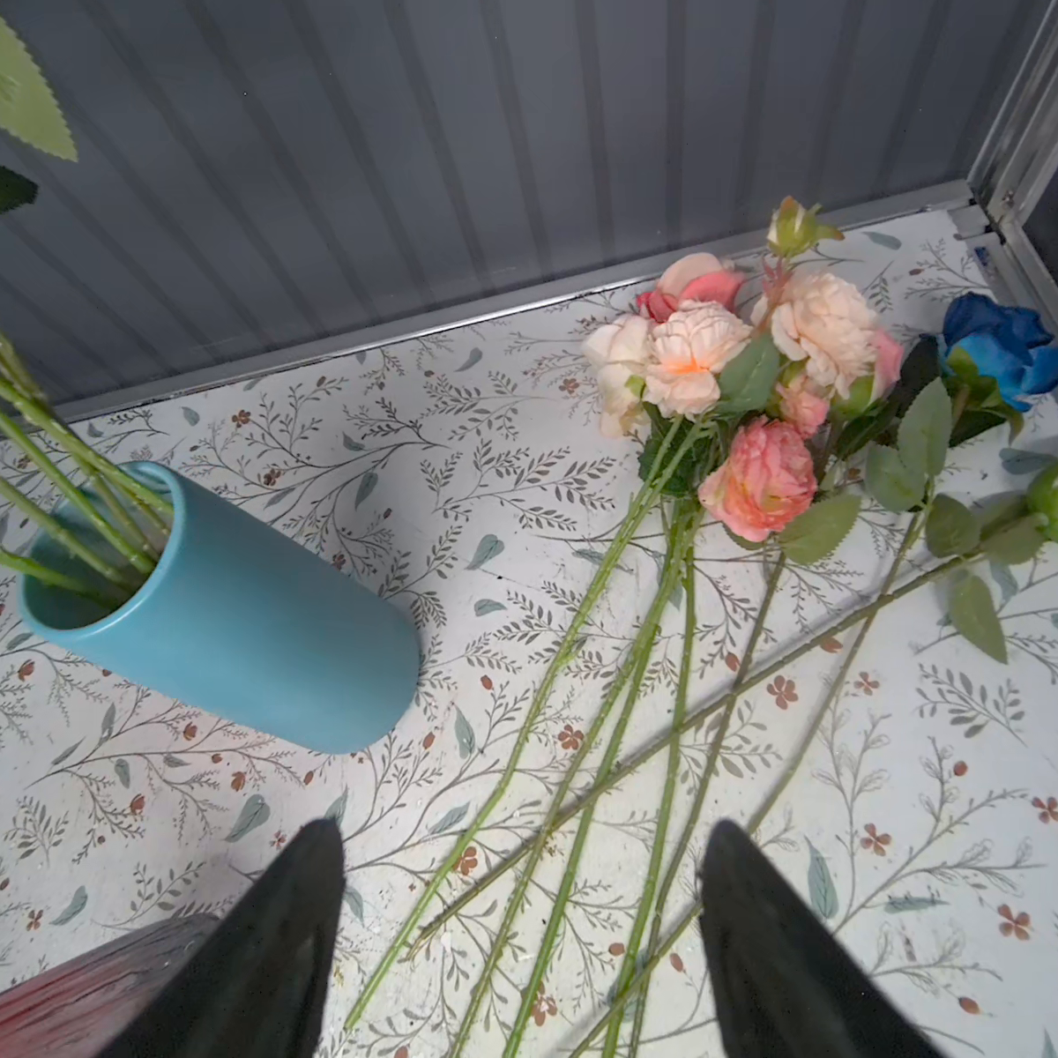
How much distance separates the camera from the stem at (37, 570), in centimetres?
22 centimetres

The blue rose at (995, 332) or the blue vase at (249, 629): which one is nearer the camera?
The blue vase

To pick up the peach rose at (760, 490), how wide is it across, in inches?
3 inches

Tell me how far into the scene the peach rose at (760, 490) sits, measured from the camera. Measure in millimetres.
345 millimetres

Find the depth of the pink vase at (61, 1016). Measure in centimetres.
25 centimetres

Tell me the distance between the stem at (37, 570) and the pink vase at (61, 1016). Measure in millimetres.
180 millimetres

